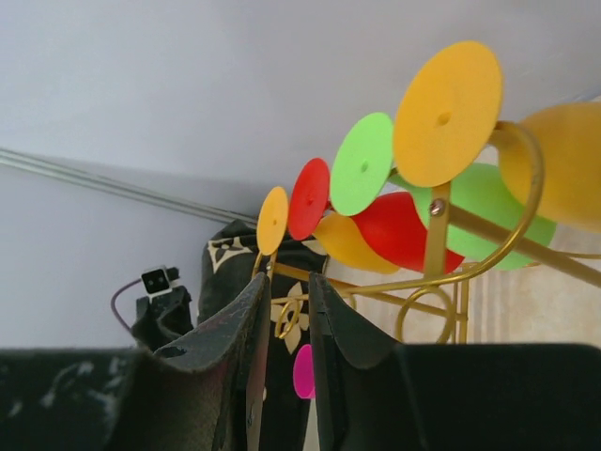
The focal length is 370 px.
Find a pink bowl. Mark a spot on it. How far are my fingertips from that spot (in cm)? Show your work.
Where the fingertips would meet: pixel (291, 278), depth ≈ 14.9 cm
Pink bowl: pixel (303, 380), depth ≈ 61.7 cm
Ahead = object depth - fingertip depth = 61.7 - 14.9 = 46.8 cm
Right of the fingertips ≈ 0.9 cm
Down from the fingertips ≈ 23.4 cm
Distance = √(ahead² + right² + down²) = √(46.8² + 0.9² + 23.4²) = 52.3 cm
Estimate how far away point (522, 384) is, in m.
0.032
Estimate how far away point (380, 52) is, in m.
0.467
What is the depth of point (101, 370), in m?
0.032
